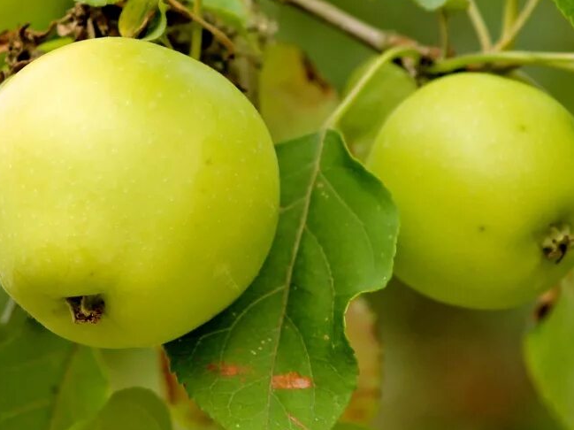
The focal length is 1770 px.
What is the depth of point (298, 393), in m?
0.400
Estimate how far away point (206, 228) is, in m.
0.377
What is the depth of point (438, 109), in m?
0.441
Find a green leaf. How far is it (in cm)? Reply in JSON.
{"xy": [294, 307], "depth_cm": 41.3}
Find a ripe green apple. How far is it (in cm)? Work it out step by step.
Position in the image: (122, 190)
Opposite edges: (3, 89), (239, 294)
Size in pixels = sqrt((239 - 3)^2 + (294 - 89)^2) = 313 px
Actual size: about 6.6 cm
Distance = focal length * actual size / size in pixels = 1770 * 6.6 / 313 = 37.3 cm
